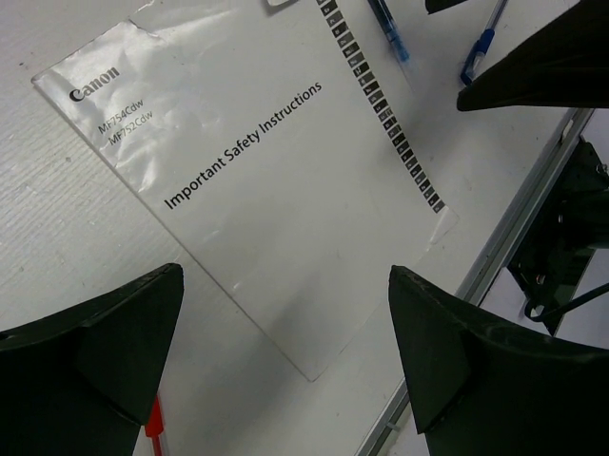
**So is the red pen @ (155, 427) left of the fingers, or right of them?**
left

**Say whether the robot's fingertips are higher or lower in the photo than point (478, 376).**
higher

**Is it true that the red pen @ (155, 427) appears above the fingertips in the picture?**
no

